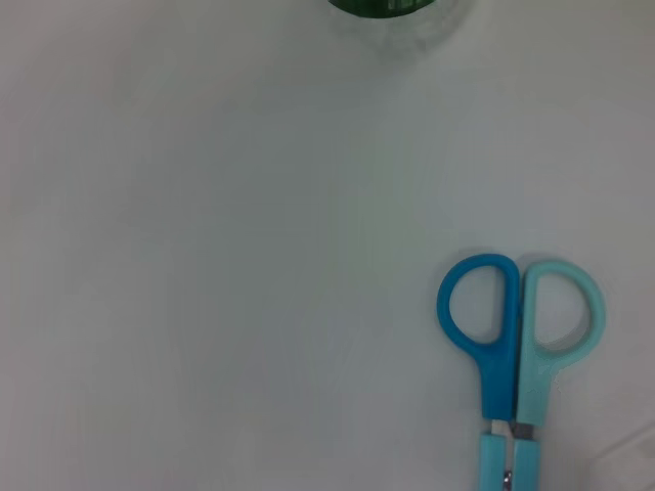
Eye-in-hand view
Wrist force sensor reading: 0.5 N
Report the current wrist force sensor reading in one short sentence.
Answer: The wrist force sensor reads 0.5 N.
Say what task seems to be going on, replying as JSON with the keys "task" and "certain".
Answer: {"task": "unclear from this one photo; possibly picking up or moving an item on the surface", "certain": false}
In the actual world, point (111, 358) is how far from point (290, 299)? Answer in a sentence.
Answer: Point (111, 358) and point (290, 299) are 7.3 cm apart.
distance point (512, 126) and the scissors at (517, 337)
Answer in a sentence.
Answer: distance from point (512, 126) to the scissors at (517, 337) is roughly 7.4 cm
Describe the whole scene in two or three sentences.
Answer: A pair of scissors with one darker blue handle and one light teal handle lies on a plain, pale grey surface, with its lower end cut off by the frame. Part of a dark green, shiny object shows at the top edge. The rest of the surface is mostly empty.
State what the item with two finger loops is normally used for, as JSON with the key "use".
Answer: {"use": "cutting materials such as paper"}
